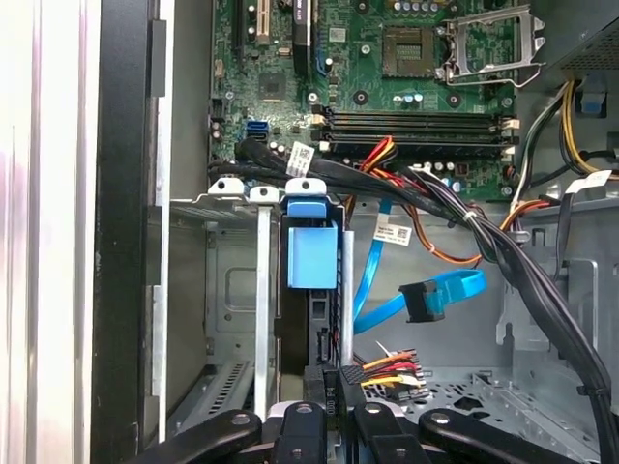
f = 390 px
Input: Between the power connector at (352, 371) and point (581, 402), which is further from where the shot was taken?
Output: point (581, 402)
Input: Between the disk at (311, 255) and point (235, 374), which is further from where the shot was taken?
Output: point (235, 374)
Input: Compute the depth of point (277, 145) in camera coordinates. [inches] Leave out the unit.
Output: 12.0
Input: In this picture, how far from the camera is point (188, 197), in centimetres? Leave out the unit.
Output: 25.4
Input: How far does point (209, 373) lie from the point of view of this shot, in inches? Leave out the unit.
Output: 11.6
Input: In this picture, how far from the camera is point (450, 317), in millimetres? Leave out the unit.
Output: 322
